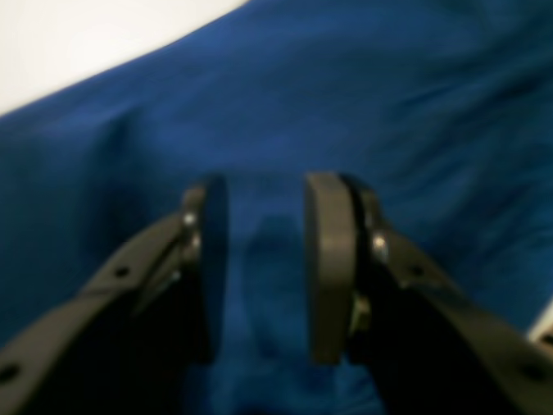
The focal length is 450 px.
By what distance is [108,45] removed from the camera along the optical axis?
0.152 m

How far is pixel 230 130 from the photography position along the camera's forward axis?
0.549 ft

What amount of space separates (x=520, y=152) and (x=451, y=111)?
39 millimetres

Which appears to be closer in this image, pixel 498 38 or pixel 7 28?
pixel 7 28

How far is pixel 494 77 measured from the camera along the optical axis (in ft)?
0.639

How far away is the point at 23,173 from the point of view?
147 millimetres

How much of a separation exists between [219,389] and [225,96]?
0.354 ft

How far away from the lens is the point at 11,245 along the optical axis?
5.78 inches

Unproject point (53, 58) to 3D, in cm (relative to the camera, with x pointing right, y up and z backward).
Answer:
(-7.3, 4.8, -14.7)

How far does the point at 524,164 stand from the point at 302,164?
0.102 metres

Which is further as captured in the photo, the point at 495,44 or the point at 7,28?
the point at 495,44

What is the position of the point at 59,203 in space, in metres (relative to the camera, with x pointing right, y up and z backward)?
(-0.073, 0.001, -0.150)

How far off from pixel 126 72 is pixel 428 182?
0.124 m

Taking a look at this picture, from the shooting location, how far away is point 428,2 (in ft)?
0.610

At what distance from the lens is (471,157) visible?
0.192 m

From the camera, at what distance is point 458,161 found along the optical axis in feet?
0.624

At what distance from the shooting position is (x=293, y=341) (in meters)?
0.164

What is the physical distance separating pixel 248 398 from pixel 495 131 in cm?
15.1

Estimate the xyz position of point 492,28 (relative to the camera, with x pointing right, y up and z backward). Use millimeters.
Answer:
(93, 77, -195)

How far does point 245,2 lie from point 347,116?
0.186 feet
